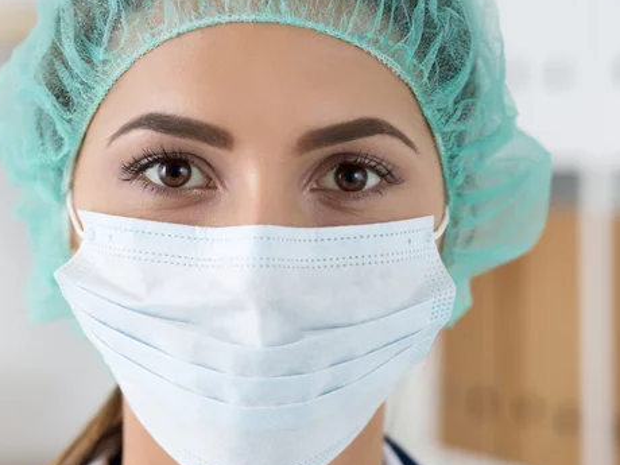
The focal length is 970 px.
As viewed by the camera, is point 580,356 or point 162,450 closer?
point 162,450

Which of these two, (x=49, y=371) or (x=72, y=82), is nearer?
(x=72, y=82)

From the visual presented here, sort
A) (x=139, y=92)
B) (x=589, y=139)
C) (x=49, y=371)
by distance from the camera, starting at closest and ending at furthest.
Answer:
(x=139, y=92) → (x=589, y=139) → (x=49, y=371)

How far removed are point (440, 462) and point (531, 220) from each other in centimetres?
203

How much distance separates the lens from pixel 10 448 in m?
3.49

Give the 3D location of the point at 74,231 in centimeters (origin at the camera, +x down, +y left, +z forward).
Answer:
(0, 25, 101)

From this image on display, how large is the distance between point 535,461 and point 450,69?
1.94 meters

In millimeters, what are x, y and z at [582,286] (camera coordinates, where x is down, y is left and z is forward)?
(142, -718, 2539)

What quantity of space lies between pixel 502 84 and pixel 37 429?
2.88 m

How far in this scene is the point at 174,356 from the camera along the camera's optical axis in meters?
0.93

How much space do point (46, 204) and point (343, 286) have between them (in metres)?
0.38

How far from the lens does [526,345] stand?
8.78 ft

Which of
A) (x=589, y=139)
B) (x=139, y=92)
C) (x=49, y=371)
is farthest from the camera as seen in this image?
(x=49, y=371)

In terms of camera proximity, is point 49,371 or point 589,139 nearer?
point 589,139

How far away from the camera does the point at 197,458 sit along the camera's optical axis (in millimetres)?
925

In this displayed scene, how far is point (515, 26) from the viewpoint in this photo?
270cm

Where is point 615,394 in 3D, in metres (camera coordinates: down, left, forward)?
(0.42, -0.79, 2.49)

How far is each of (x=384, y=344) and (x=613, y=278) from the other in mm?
1668

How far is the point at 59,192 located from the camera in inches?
41.7

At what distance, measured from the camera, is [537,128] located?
8.74 ft

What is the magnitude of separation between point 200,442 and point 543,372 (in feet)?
6.17

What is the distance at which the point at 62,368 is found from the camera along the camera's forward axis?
3.51 m

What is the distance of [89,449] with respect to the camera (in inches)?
43.3
